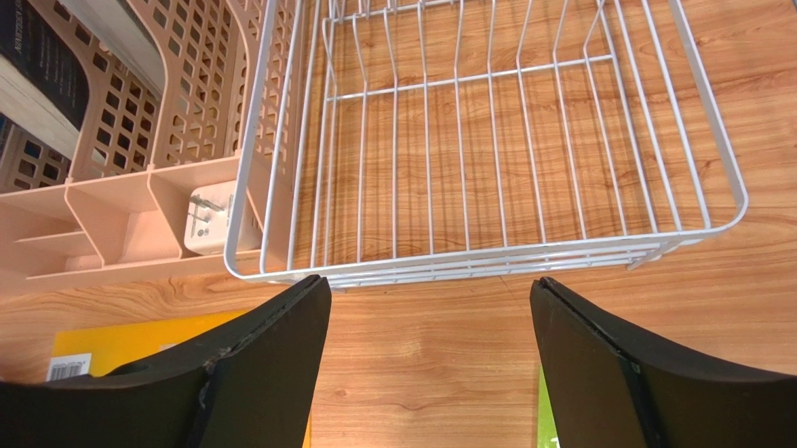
Relative to the gripper, the dish rack at x=513, y=150 is on the right.
The gripper's remaining advance to be level with the dish rack at x=513, y=150 is 228 mm.
